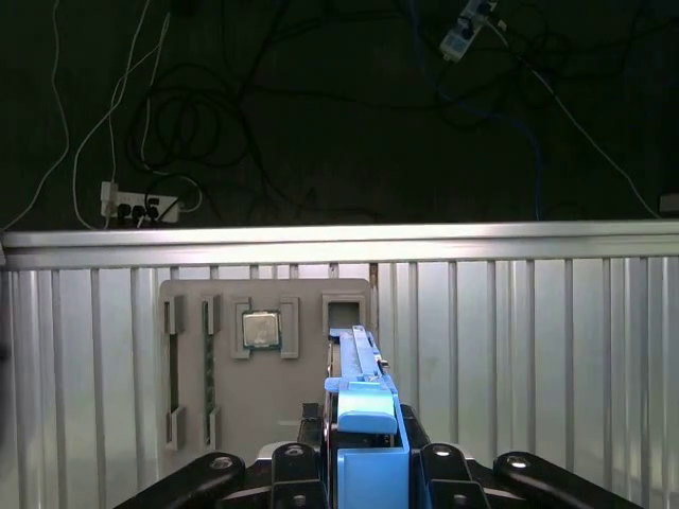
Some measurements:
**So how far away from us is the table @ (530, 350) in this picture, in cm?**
42.5 centimetres

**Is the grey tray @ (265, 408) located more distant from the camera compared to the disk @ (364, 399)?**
yep

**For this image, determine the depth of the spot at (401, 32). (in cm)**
123.7 centimetres

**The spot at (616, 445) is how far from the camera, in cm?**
42.7 centimetres

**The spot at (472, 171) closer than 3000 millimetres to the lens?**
yep

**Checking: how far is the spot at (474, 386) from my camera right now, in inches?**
16.7 inches

